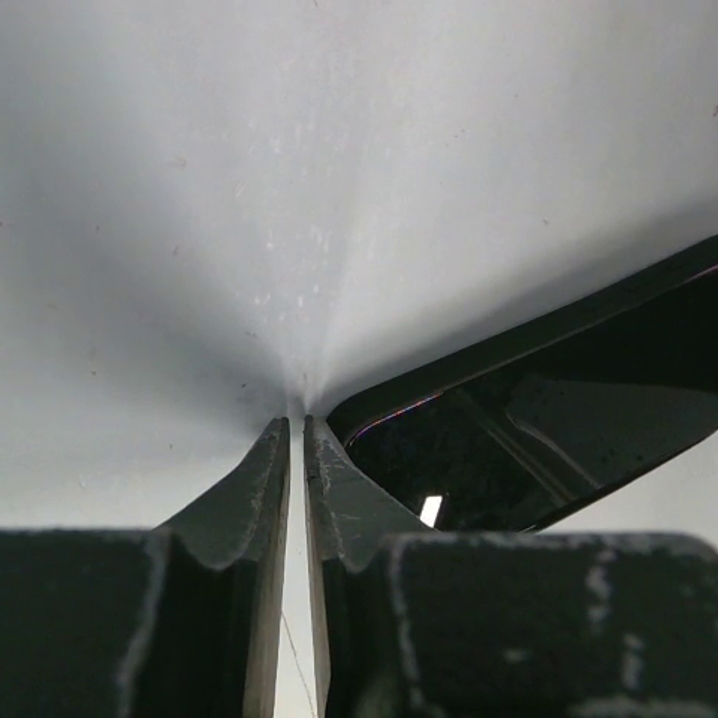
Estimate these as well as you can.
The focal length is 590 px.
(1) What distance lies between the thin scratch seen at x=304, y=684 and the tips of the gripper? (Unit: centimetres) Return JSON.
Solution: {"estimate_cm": 11}
